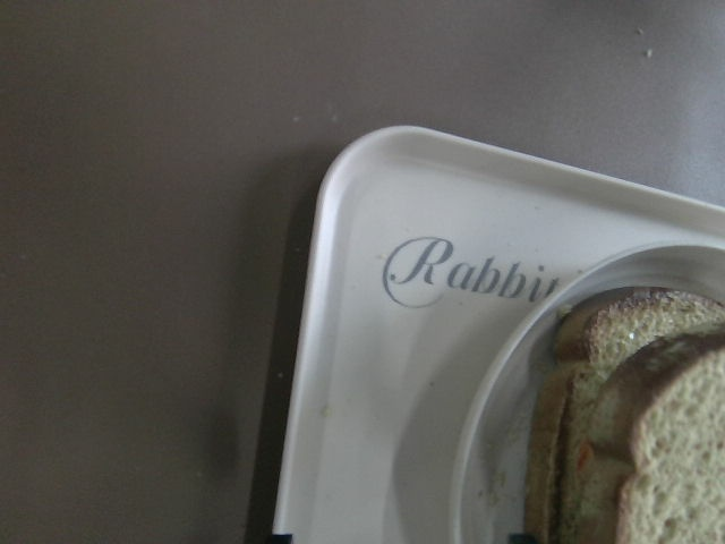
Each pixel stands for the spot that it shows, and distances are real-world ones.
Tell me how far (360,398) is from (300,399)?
0.071ft

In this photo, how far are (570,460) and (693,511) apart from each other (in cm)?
3.6

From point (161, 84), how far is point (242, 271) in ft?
0.22

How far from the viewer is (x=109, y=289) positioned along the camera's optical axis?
16.8cm

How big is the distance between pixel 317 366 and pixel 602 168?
0.15 m

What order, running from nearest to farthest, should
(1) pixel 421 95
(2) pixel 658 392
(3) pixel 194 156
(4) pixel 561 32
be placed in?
1. (2) pixel 658 392
2. (3) pixel 194 156
3. (1) pixel 421 95
4. (4) pixel 561 32

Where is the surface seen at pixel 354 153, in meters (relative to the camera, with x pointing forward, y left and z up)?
(0.186, 0.003, 0.043)

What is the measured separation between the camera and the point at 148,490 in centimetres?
16.9

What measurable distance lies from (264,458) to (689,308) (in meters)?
0.16

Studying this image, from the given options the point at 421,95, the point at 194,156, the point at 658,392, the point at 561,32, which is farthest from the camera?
the point at 561,32

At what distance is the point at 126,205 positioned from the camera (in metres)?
0.17

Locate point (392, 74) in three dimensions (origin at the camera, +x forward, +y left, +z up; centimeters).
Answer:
(19.9, -1.1, 7.6)

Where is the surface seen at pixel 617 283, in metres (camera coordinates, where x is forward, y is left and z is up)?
(0.202, -0.098, -0.003)

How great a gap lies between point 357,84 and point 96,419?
0.475 feet

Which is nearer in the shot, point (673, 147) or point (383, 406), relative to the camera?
point (383, 406)

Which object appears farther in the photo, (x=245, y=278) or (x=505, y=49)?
(x=505, y=49)

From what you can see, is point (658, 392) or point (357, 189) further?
point (357, 189)

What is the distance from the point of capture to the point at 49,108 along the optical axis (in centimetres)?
16.5

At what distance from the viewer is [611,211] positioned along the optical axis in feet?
0.72

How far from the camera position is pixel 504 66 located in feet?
0.70

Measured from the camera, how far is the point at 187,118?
177mm

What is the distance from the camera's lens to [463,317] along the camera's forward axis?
0.652ft

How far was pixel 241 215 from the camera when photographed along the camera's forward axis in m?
0.18
